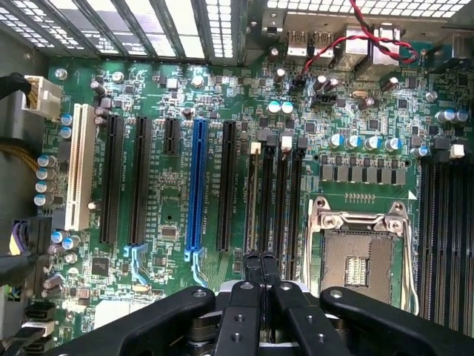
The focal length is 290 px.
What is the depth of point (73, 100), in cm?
21.0
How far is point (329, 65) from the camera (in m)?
0.211
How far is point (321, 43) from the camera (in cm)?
19.6
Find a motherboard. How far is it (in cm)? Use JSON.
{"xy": [191, 167], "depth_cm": 20.1}
